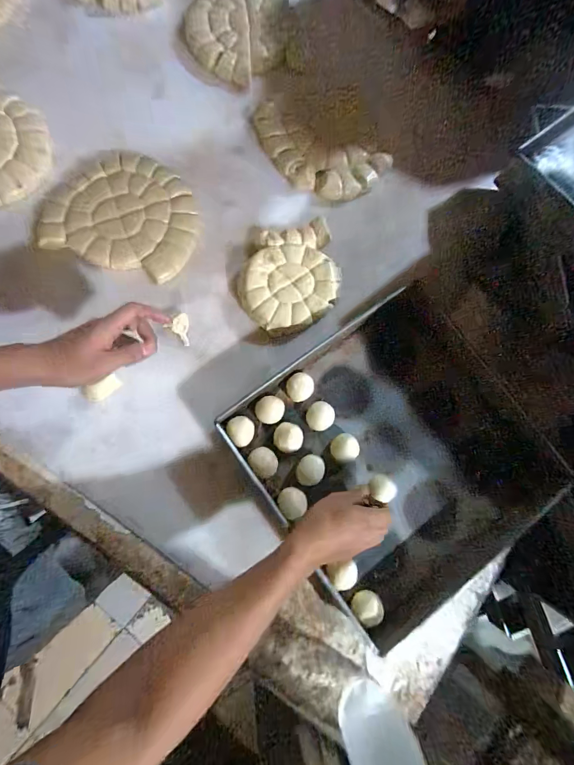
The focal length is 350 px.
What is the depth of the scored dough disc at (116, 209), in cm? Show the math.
Edges: (44, 197), (195, 248)
Real span ≈ 28.2 cm
Span in the image = √((195 - 44)² + (248 - 197)²) = 159 px
Depth = focal length · real span / span in the image = 350 · 28.2 / 159 = 62.1 cm
